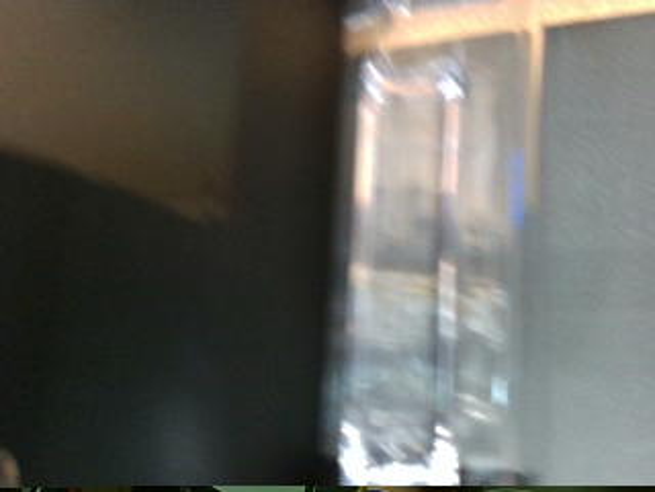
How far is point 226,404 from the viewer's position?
0.506 feet

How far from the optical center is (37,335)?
0.099 metres

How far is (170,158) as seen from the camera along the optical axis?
13.8cm

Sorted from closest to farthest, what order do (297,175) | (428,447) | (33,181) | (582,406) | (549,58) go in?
1. (33,181)
2. (428,447)
3. (297,175)
4. (582,406)
5. (549,58)

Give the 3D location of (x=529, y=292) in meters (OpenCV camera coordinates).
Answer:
(0.123, 0.030, 0.403)

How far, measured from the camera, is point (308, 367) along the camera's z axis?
0.206 metres

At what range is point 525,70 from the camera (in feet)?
1.420

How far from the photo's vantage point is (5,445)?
93mm

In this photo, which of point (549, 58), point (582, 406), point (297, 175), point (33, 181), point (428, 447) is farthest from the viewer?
point (549, 58)

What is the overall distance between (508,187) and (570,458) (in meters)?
0.173

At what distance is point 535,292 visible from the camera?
402mm

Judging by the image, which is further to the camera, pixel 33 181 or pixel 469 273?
pixel 469 273

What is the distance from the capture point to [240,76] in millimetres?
171

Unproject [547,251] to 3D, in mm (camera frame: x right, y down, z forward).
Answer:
(135, 4, 405)

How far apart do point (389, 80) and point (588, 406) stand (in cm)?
28.0

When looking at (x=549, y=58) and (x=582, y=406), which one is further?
(x=549, y=58)

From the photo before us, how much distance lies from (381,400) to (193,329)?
0.056m

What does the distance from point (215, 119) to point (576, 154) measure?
317 mm

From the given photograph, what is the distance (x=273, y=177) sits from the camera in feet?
0.609

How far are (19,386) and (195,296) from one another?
1.99 inches

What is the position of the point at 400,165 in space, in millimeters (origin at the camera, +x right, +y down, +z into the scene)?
(17, -22, 176)

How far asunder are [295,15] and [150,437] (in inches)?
5.68

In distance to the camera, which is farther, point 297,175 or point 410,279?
point 297,175
